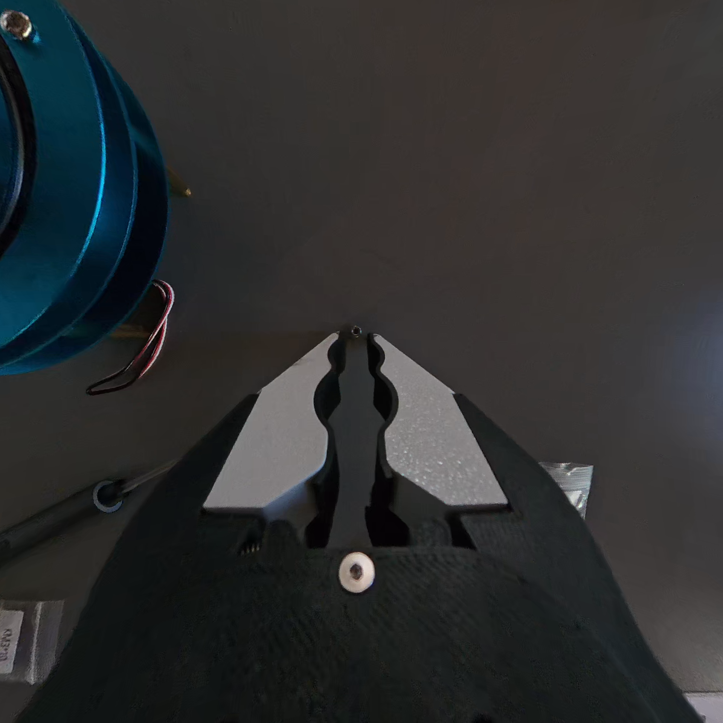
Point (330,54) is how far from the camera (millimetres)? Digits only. 147
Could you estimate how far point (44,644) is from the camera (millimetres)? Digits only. 153
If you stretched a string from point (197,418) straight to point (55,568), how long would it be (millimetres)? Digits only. 103
